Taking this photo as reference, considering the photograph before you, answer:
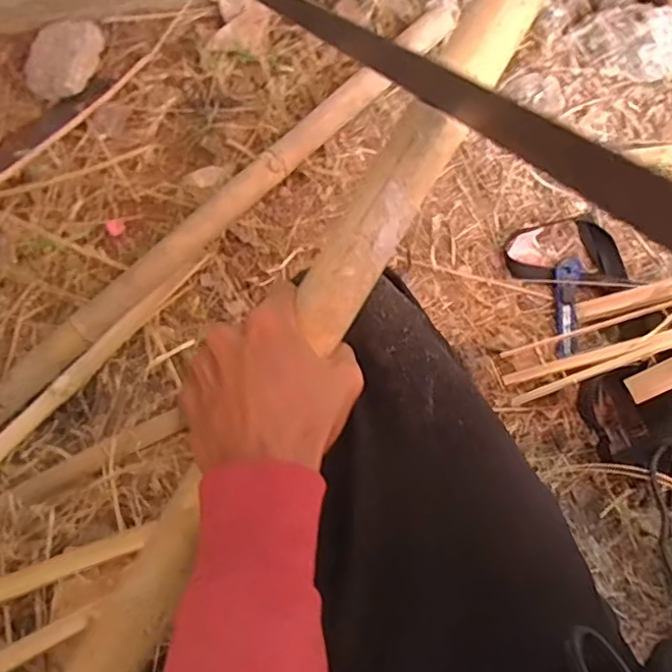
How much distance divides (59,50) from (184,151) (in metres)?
0.223

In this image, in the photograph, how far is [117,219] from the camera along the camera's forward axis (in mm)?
764

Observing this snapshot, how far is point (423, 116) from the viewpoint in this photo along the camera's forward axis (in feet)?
1.102

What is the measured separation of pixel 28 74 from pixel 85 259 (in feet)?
0.972

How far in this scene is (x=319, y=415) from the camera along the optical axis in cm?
31.6

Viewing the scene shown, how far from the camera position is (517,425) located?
718 millimetres

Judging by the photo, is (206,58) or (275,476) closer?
(275,476)

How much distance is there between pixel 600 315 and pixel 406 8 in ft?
1.582

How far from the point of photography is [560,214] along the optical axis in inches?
30.31

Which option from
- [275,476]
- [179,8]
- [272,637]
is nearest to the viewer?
[272,637]

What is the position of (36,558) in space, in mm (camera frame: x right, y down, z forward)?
(-328, 243, 652)

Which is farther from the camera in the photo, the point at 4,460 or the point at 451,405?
the point at 4,460

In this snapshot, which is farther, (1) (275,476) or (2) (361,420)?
(2) (361,420)

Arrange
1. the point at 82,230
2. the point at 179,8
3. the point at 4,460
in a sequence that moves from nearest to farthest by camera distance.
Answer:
the point at 4,460 < the point at 82,230 < the point at 179,8

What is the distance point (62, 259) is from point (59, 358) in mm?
136

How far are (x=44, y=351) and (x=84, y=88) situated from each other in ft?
1.231

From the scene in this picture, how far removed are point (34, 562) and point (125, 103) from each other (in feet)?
1.938

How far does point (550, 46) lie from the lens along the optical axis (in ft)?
2.613

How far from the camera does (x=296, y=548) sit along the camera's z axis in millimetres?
265

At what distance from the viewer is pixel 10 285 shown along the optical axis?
72.8cm

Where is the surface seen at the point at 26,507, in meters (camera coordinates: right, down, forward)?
(-0.343, 0.191, 0.662)

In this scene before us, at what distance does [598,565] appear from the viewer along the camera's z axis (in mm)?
680

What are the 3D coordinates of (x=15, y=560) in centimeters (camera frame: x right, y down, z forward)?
(-34.7, 24.3, 64.6)
